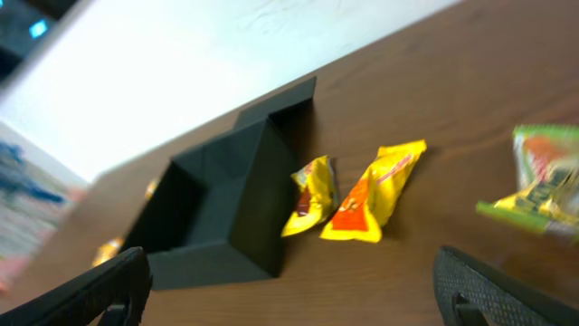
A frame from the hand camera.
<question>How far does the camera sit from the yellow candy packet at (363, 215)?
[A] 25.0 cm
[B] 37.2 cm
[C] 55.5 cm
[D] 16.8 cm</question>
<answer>A</answer>
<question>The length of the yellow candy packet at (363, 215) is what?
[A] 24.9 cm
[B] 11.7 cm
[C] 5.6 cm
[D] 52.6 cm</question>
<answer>B</answer>
